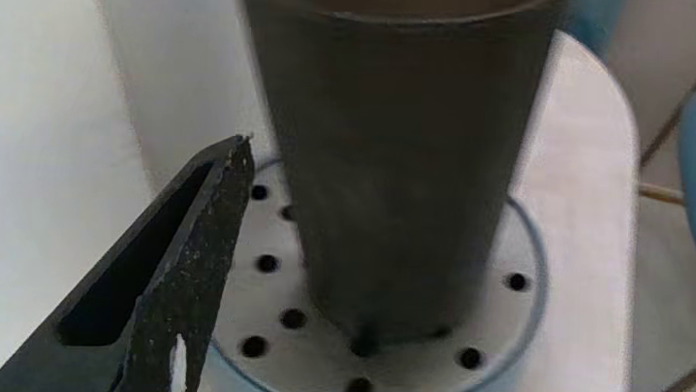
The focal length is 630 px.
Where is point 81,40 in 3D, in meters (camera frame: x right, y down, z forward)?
(-0.061, -0.036, 0.155)

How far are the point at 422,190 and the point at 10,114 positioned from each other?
9.7 cm

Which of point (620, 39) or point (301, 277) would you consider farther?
point (620, 39)

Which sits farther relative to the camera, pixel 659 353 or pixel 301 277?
pixel 659 353

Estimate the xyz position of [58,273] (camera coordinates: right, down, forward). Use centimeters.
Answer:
(-8.2, 2.2, 19.3)

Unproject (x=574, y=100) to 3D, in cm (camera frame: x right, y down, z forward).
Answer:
(14.2, -6.0, 38.0)

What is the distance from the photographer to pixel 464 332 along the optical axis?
0.199 metres

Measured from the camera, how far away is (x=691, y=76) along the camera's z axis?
1.065 metres

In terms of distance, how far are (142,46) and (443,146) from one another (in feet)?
0.286

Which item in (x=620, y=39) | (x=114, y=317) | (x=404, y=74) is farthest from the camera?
(x=620, y=39)

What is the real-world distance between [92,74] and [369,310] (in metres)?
0.095

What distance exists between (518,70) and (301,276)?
113mm

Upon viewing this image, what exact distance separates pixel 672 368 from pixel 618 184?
2.956 feet

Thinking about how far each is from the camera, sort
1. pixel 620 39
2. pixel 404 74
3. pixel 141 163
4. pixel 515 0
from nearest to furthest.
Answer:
pixel 404 74, pixel 515 0, pixel 141 163, pixel 620 39

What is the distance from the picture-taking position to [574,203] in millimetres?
318

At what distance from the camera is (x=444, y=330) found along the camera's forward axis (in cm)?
19.7

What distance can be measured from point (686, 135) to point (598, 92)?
2.003ft

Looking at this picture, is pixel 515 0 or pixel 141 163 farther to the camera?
pixel 141 163

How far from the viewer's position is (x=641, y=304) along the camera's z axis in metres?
1.153

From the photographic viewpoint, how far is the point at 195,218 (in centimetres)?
9.8

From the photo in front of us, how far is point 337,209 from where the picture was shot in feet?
0.502

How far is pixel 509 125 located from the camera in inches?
5.52

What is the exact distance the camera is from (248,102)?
0.238 m
